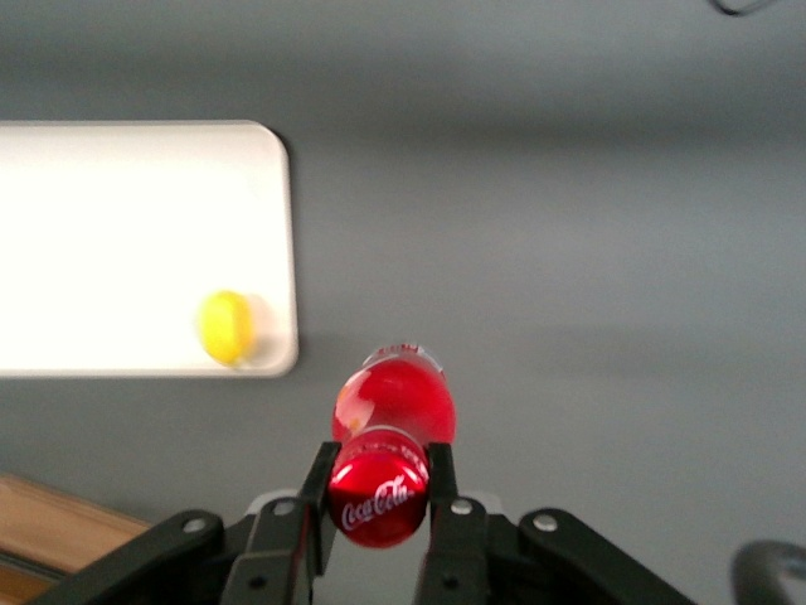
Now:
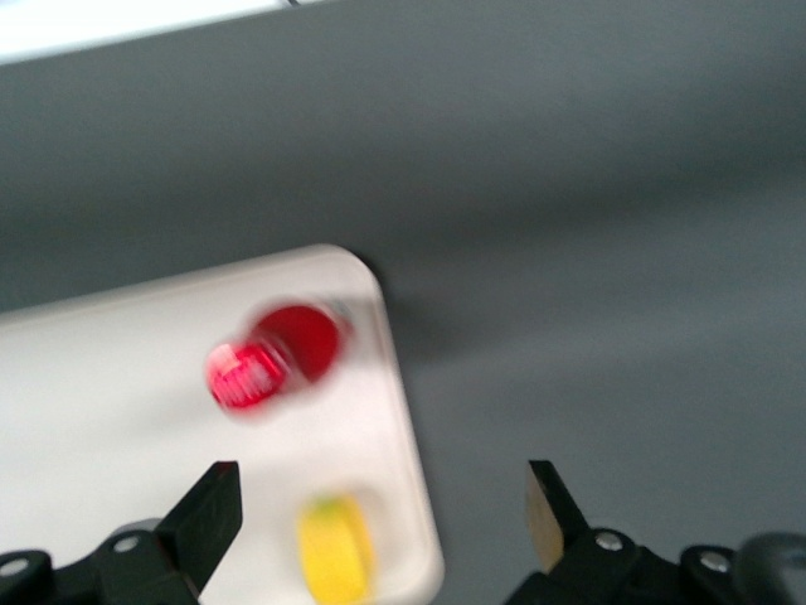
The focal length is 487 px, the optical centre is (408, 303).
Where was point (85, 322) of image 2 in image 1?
[82, 138]
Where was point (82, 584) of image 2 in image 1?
on the gripper
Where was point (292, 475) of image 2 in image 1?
[209, 276]
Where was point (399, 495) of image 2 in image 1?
[279, 307]
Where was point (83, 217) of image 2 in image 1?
[89, 61]
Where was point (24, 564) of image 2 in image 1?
on the gripper
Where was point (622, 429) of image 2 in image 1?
[445, 300]
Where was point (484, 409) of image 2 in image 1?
[348, 262]
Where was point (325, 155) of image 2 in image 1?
[268, 52]
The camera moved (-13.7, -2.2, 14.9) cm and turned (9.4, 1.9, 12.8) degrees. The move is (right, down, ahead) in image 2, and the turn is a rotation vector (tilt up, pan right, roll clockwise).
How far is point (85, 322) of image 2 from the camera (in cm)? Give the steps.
In image 1: (82, 138)
Lens distortion: small
Without the rotation = (82, 138) rotated by (-9.4, -1.9, -12.8) degrees = (48, 296)
Parallax in x = 48 - 85 = -37 px
Pixels from centre = 48 - 408 = -360 px
Depth = (focal length × move right - pixels from centre × move ahead) / parallax = (487 × (-13.7) - (-360) × 14.9) / (-37) = (-6671.9 - (-5364)) / (-37) = -1307.9 / (-37) = 35.3 cm
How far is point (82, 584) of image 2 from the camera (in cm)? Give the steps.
In image 1: it moves with the camera, so can't triangulate
Depth ≈ 9.1 cm
